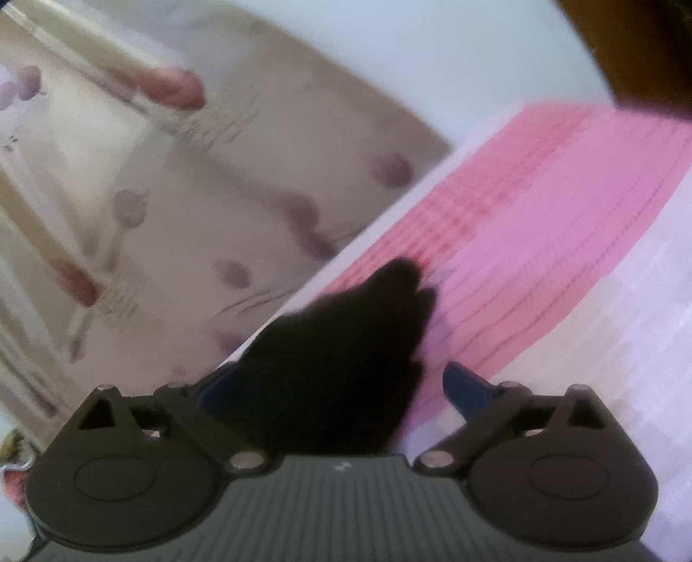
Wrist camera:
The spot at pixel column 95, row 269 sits 50.2 cm from the camera.
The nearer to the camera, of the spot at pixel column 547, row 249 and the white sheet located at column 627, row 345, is the white sheet located at column 627, row 345.
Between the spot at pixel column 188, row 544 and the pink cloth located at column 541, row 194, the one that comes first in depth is the spot at pixel column 188, row 544.
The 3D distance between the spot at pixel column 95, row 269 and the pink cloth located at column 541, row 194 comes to 72.8 cm.
